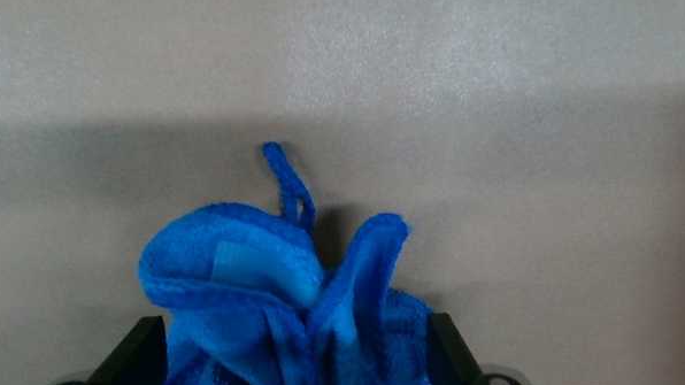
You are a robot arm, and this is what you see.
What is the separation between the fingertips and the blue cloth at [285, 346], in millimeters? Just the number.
40

